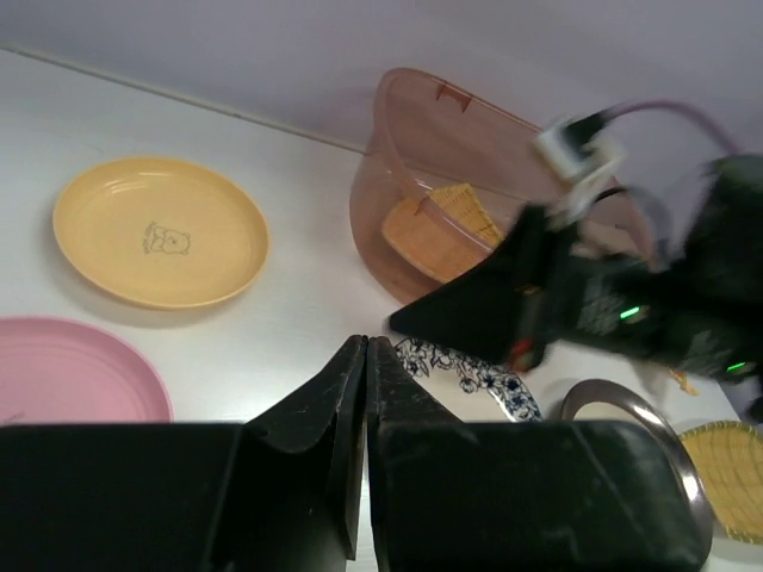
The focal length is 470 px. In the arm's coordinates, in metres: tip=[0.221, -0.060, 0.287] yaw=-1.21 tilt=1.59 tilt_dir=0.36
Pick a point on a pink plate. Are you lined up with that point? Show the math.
Pink plate: pixel (67, 372)
Where the gripper would land if lowered straight down: (219, 536)
Error right in the image ≈ -0.140 m
Error up in the image ≈ 0.104 m
Image right, in the arm's axes = (cos(yaw), sin(yaw)) = (cos(-1.21), sin(-1.21)) = (0.353, -0.936)
Image up, in the arm's axes = (-sin(yaw), cos(yaw)) = (0.936, 0.353)
Move = error right * image right + error up * image up = -0.140 * (0.353, -0.936) + 0.104 * (0.936, 0.353) = (0.048, 0.168) m
New position = tip + move = (0.221, -0.060) + (0.048, 0.168) = (0.269, 0.108) m
Length of the move = sqrt(0.048^2 + 0.168^2) = 0.175 m
Lined up (within 0.02 m)? 0.175 >= 0.02, so no
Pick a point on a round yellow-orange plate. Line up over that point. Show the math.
Round yellow-orange plate: pixel (160, 231)
Where the gripper would land if lowered straight down: (219, 536)
Error right in the image ≈ -0.118 m
Error up in the image ≈ 0.270 m
Image right, in the arm's axes = (cos(yaw), sin(yaw)) = (cos(-1.21), sin(-1.21)) = (0.353, -0.936)
Image up, in the arm's axes = (-sin(yaw), cos(yaw)) = (0.936, 0.353)
Move = error right * image right + error up * image up = -0.118 * (0.353, -0.936) + 0.270 * (0.936, 0.353) = (0.211, 0.206) m
New position = tip + move = (0.221, -0.060) + (0.211, 0.206) = (0.432, 0.146) m
Length of the move = sqrt(0.211^2 + 0.206^2) = 0.295 m
Lined up to begin with (within 0.02 m)? 0.295 >= 0.02, so no
